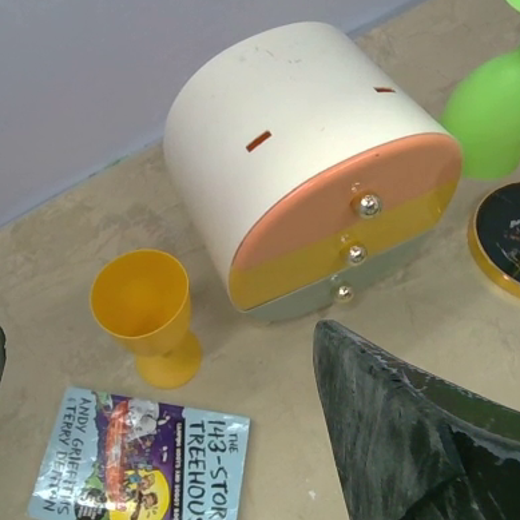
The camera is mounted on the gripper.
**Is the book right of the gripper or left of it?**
Left.

